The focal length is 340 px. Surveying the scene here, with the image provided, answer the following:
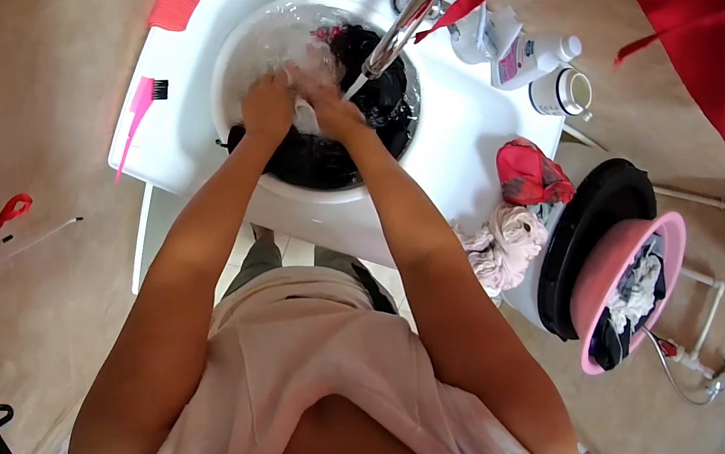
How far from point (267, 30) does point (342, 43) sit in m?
0.13

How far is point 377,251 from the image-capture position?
56.2cm

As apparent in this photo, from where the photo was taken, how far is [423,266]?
391mm

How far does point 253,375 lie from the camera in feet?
0.84

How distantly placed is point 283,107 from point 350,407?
0.41m

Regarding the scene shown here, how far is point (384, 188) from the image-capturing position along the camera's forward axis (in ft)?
1.40

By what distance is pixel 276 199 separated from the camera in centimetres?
51.8

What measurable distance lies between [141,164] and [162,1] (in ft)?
0.95

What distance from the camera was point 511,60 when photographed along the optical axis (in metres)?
0.50

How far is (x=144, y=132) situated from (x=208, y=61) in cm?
16.4

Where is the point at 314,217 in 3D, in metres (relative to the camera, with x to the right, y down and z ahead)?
(-0.074, -0.015, 0.531)

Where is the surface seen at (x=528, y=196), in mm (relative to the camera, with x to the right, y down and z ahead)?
(315, -44, 591)

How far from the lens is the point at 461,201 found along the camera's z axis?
724 millimetres

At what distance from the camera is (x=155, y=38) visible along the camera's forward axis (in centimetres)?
42.6

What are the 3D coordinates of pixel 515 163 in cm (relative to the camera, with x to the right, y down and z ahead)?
(29.0, -10.6, 58.9)

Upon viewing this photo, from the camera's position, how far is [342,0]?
0.47 metres

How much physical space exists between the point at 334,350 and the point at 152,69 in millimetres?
512

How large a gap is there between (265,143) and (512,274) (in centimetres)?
49.4
